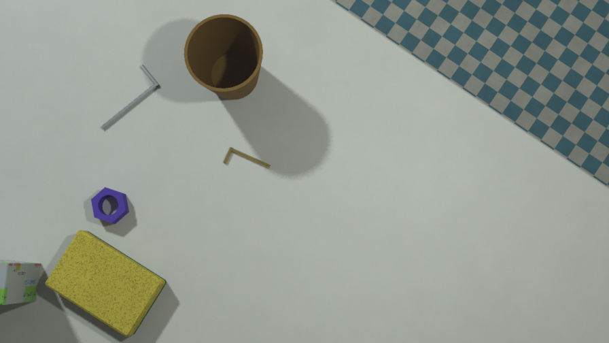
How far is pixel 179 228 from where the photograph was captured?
866 mm

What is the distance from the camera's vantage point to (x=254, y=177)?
870 mm

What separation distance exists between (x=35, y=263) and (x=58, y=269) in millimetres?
36

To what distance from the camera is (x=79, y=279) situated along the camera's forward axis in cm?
83.5

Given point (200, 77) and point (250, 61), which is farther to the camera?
point (250, 61)

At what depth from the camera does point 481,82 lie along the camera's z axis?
63.89 inches

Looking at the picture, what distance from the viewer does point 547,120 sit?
5.291 feet

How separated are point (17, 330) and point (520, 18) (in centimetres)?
114.5

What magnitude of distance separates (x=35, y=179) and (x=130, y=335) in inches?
7.46

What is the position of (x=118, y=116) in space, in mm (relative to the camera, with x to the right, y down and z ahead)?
(-192, -57, 877)

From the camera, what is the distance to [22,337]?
856 mm

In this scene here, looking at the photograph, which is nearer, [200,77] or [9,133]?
[200,77]

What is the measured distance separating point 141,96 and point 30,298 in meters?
0.230

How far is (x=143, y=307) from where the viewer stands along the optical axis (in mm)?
831

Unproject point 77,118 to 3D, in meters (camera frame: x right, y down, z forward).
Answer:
(-0.235, -0.055, 0.880)

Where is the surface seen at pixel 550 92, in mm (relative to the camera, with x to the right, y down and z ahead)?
(468, -150, 1618)

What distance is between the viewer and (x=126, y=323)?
2.721 ft

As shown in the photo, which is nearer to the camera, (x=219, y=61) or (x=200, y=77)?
(x=200, y=77)

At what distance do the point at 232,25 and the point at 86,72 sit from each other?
17.9 cm

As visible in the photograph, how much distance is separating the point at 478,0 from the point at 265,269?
38.09 inches

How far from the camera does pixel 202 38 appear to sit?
81.5 centimetres
